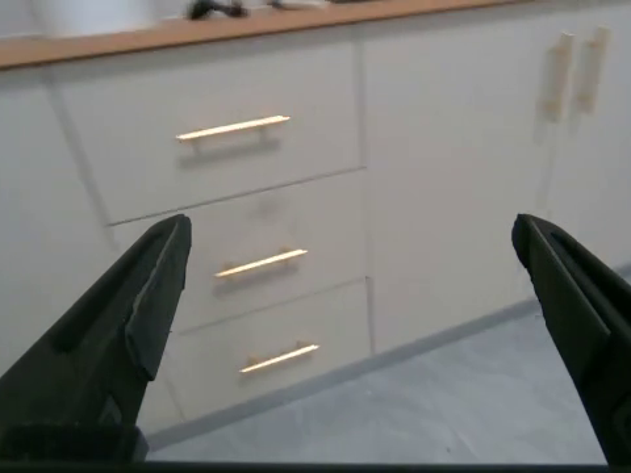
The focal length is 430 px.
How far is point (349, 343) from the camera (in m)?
0.857
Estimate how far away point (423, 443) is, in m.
0.822
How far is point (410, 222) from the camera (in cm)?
78.0
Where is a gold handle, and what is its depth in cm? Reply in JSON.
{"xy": [303, 348], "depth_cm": 81.3}
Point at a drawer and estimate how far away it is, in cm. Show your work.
Position in the image: (145, 97)
Endpoints: (80, 144), (357, 102)
Size in the image = sqrt((357 - 80)^2 + (144 - 102)^2) = 280 px
True size ≈ 38.2 cm
Depth = focal length * true size / size in the image = 430 * 38.2 / 280 = 58.7 cm
